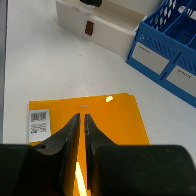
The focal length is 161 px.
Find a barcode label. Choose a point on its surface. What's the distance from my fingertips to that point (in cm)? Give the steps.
Where the fingertips would meet: pixel (82, 118), depth ≈ 14.9 cm
Barcode label: pixel (39, 121), depth ≈ 33.8 cm
Forward = object depth - fingertip depth = 33.8 - 14.9 = 18.9 cm
Right of the fingertips ≈ -9.9 cm
Down from the fingertips ≈ 2.8 cm
Total distance = √(forward² + right² + down²) = √(18.9² + (-9.9)² + 2.8²) = 21.5 cm
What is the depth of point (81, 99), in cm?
37.9
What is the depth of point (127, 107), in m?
0.378
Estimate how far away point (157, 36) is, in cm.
33.6
